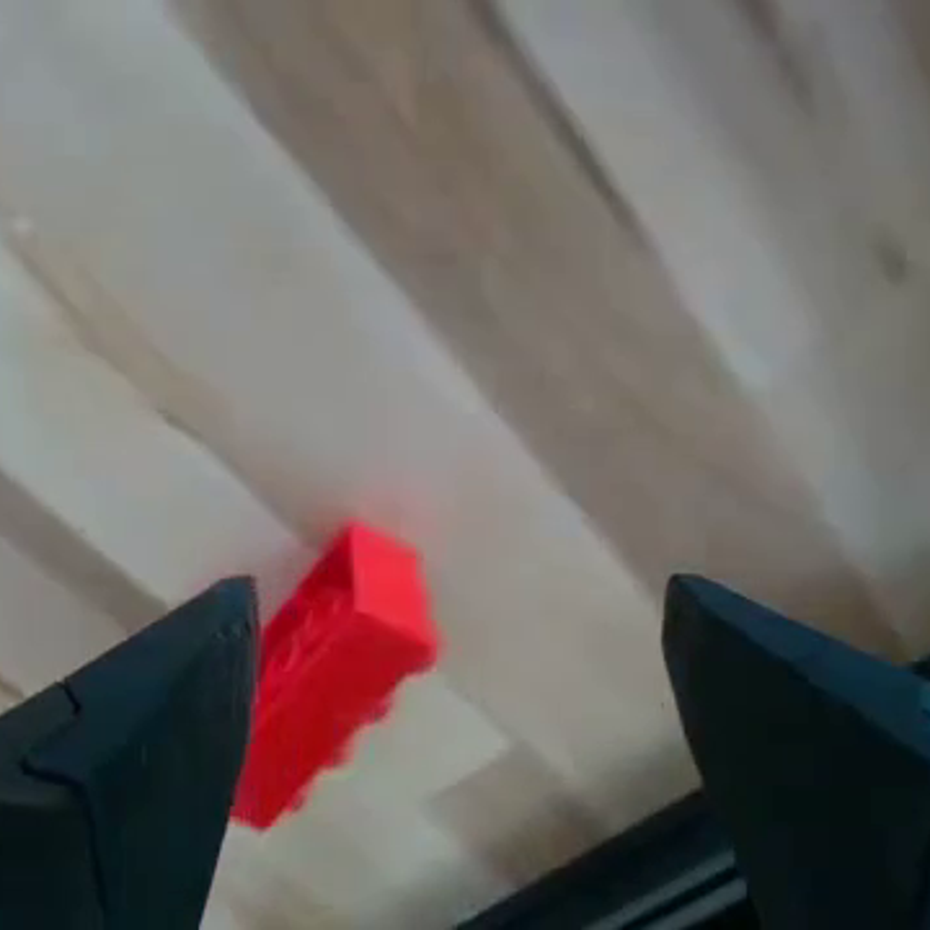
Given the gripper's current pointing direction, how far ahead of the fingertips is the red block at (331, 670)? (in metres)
0.047 m.

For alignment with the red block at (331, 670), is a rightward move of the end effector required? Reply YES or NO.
NO.

